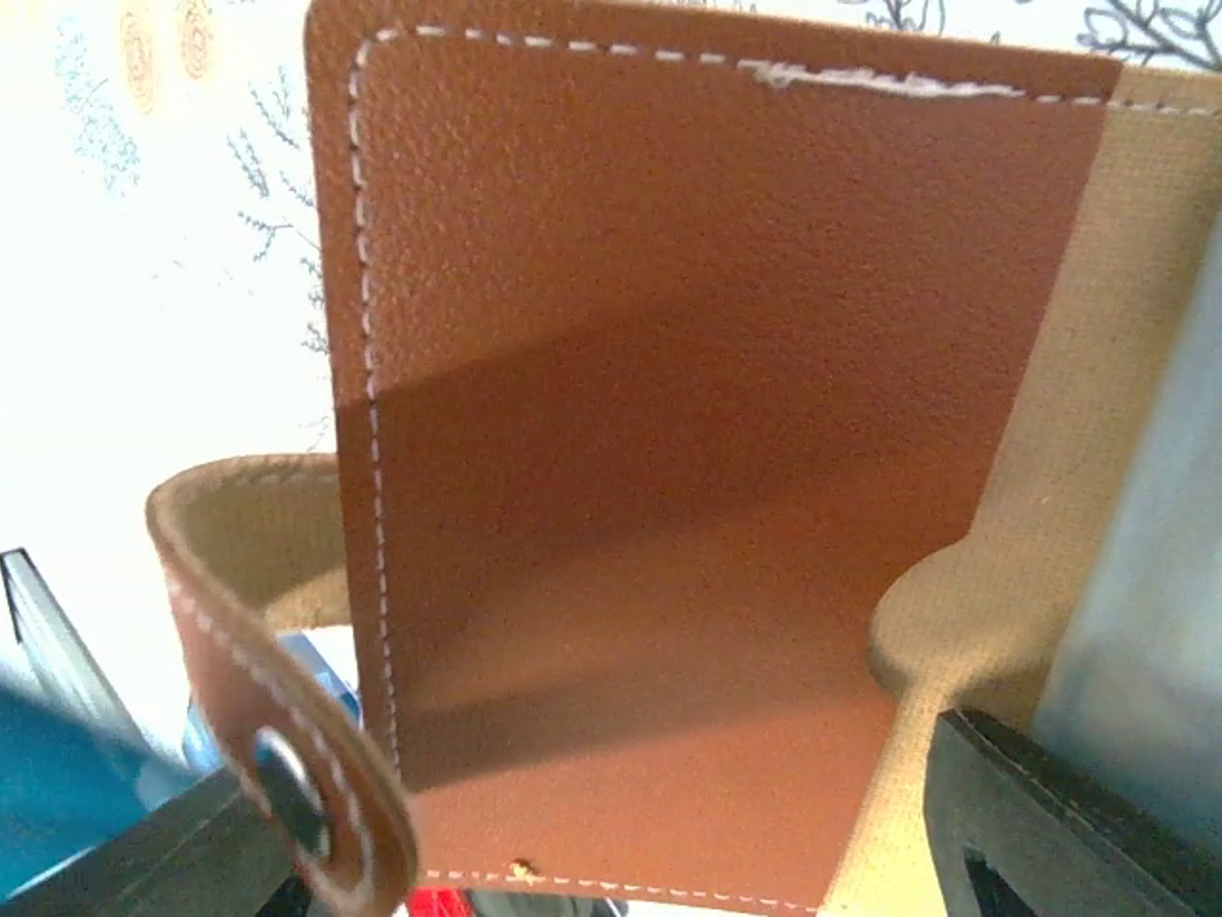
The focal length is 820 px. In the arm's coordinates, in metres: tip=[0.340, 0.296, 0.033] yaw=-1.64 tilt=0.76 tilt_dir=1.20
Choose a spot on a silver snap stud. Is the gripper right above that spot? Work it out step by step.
Silver snap stud: at (289, 788)
Spot straight below the gripper: (650, 757)
Gap right in the image ≈ -0.004 m
Gap up in the image ≈ 0.014 m (as if seen from straight overhead; perspective puts the point's pixel below the landing spot)
Image right, in the arm's axes = (cos(yaw), sin(yaw)) = (cos(-1.64), sin(-1.64)) = (-0.069, -0.998)
Image up, in the arm's axes = (-sin(yaw), cos(yaw)) = (0.998, -0.069)
Move = gap right * image right + gap up * image up = -0.004 * (-0.069, -0.998) + 0.014 * (0.998, -0.069) = (0.014, 0.003) m
Goal = tip + move = (0.340, 0.296) + (0.014, 0.003) = (0.354, 0.299) m
Distance to move = sqrt(0.014^2 + 0.003^2) = 0.014 m
Lined up (within 0.02 m)? 0.014 < 0.02, so yes
